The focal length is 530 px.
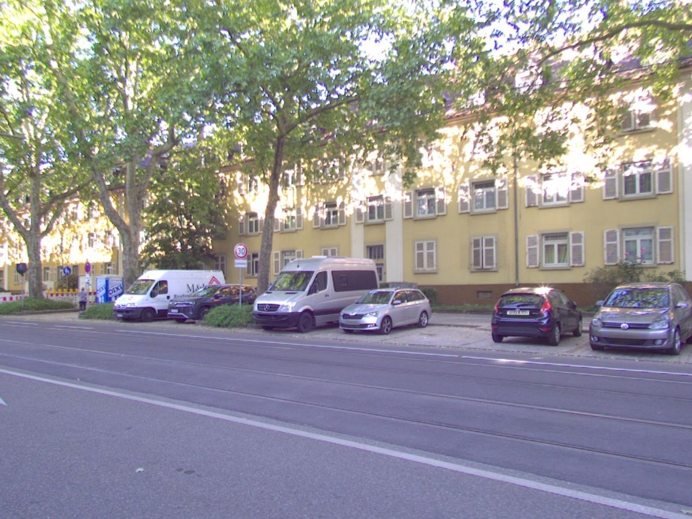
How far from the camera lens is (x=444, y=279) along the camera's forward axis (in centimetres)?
2969

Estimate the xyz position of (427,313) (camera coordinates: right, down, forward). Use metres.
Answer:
(2.91, 1.91, 19.51)

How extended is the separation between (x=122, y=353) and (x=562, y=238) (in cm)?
2179

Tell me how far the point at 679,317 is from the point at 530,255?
49.3 ft

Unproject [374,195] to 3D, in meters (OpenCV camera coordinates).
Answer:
(1.68, -3.69, 32.28)

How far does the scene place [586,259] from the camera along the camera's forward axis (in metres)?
25.6

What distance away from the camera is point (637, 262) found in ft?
79.3

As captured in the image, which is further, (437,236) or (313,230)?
(313,230)

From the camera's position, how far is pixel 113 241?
4771cm

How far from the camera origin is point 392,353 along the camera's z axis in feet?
37.9

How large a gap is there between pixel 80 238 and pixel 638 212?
47441 millimetres

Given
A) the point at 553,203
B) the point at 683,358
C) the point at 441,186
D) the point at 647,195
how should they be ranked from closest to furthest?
the point at 683,358 → the point at 647,195 → the point at 553,203 → the point at 441,186

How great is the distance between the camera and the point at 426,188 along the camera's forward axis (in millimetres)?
30455

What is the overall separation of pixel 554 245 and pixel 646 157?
5.27 meters

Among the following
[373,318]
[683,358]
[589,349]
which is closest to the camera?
[683,358]

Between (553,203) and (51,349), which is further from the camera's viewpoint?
(553,203)

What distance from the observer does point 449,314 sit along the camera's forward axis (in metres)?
25.2

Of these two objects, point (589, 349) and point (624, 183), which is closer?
point (589, 349)

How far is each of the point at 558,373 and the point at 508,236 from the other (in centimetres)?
1977

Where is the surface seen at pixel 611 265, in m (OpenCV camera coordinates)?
(11.96, 0.28, 25.00)

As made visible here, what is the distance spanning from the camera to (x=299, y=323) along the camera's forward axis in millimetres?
17860

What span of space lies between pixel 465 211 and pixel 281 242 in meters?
13.2

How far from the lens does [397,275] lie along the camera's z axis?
3119 centimetres
